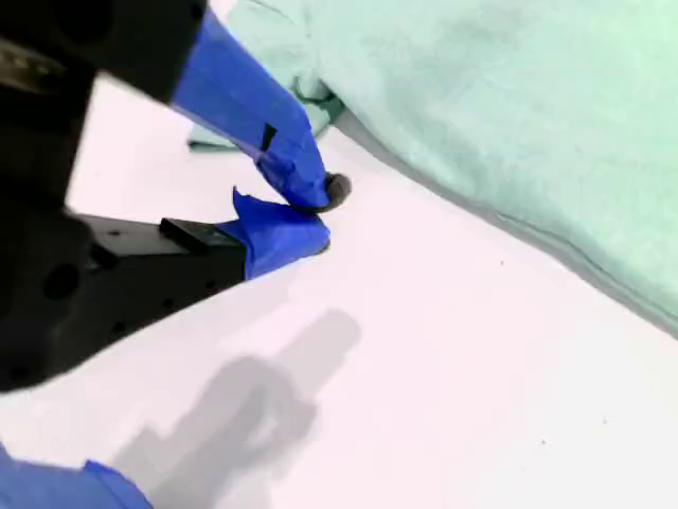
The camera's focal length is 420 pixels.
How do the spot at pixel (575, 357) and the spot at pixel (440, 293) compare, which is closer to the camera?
The spot at pixel (575, 357), I think.
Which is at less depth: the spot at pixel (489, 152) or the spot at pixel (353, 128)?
Going with the spot at pixel (489, 152).
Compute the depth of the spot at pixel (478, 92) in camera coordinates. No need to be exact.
Roughly 155 mm.
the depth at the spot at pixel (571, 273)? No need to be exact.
I'd say 123 mm.
